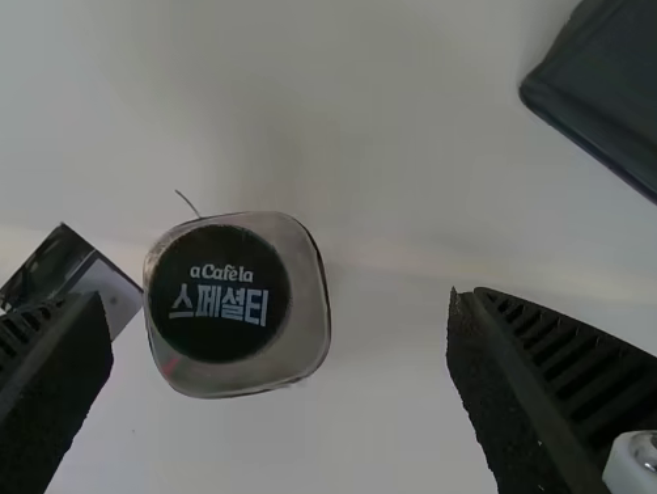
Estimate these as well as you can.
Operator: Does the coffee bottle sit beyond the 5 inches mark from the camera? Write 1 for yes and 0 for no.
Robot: 1
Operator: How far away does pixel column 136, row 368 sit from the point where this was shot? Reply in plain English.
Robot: 11.4 inches or so.
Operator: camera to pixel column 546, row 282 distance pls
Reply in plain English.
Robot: I'd say 12.4 inches.
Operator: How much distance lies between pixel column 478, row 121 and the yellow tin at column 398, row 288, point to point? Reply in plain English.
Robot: I don't see a yellow tin.
